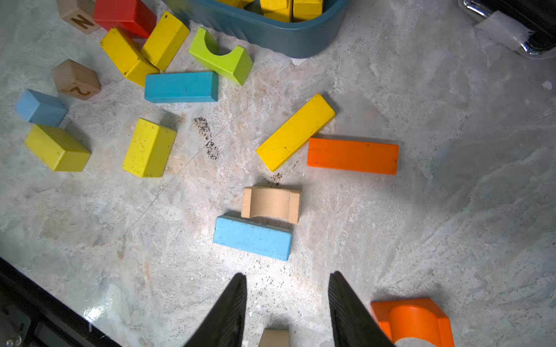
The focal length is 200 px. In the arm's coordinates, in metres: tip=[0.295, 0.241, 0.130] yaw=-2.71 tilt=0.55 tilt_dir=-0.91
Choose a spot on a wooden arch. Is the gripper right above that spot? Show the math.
Wooden arch: pixel (271, 204)
Where the gripper would land: (297, 228)
Error right in the picture: about -0.029 m
Error up in the picture: about 0.026 m
Picture right, in the arm's axes = (cos(yaw), sin(yaw)) = (cos(-2.71), sin(-2.71)) = (-0.908, -0.418)
Picture up, in the arm's axes = (-sin(yaw), cos(yaw)) = (0.418, -0.908)
Move = error right * picture right + error up * picture up = -0.029 * (-0.908, -0.418) + 0.026 * (0.418, -0.908) = (0.037, -0.011) m
Target = tip + move = (0.295, 0.241) + (0.037, -0.011) = (0.332, 0.230) m
Distance to move = sqrt(0.037^2 + (-0.011)^2) = 0.039 m
Lined up (within 0.02 m)? 0.039 >= 0.02, so no
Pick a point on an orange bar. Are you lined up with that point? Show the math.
Orange bar: pixel (352, 155)
Where the gripper would land: (297, 228)
Error right in the picture: about 0.058 m
Error up in the picture: about 0.074 m
Picture right, in the arm's axes = (cos(yaw), sin(yaw)) = (cos(-2.71), sin(-2.71)) = (-0.908, -0.418)
Picture up, in the arm's axes = (-sin(yaw), cos(yaw)) = (0.418, -0.908)
Move = error right * picture right + error up * picture up = 0.058 * (-0.908, -0.418) + 0.074 * (0.418, -0.908) = (-0.022, -0.091) m
Target = tip + move = (0.295, 0.241) + (-0.022, -0.091) = (0.273, 0.150) m
Distance to move = sqrt((-0.022)^2 + (-0.091)^2) = 0.094 m
Lined up (within 0.02 m)? 0.094 >= 0.02, so no
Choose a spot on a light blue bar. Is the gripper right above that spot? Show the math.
Light blue bar: pixel (252, 237)
Where the gripper would land: (297, 228)
Error right in the picture: about -0.048 m
Error up in the picture: about -0.008 m
Picture right, in the arm's axes = (cos(yaw), sin(yaw)) = (cos(-2.71), sin(-2.71)) = (-0.908, -0.418)
Picture up, in the arm's axes = (-sin(yaw), cos(yaw)) = (0.418, -0.908)
Move = error right * picture right + error up * picture up = -0.048 * (-0.908, -0.418) + (-0.008) * (0.418, -0.908) = (0.040, 0.027) m
Target = tip + move = (0.295, 0.241) + (0.040, 0.027) = (0.335, 0.268) m
Distance to move = sqrt(0.040^2 + 0.027^2) = 0.048 m
Lined up (within 0.02 m)? 0.048 >= 0.02, so no
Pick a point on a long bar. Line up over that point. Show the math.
Long bar: pixel (295, 132)
Where the gripper would land: (297, 228)
Error right in the picture: about -0.001 m
Error up in the picture: about 0.099 m
Picture right, in the arm's axes = (cos(yaw), sin(yaw)) = (cos(-2.71), sin(-2.71)) = (-0.908, -0.418)
Picture up, in the arm's axes = (-sin(yaw), cos(yaw)) = (0.418, -0.908)
Move = error right * picture right + error up * picture up = -0.001 * (-0.908, -0.418) + 0.099 * (0.418, -0.908) = (0.042, -0.089) m
Target = tip + move = (0.295, 0.241) + (0.042, -0.089) = (0.337, 0.152) m
Distance to move = sqrt(0.042^2 + (-0.089)^2) = 0.098 m
Already lined up (within 0.02 m)? 0.098 >= 0.02, so no
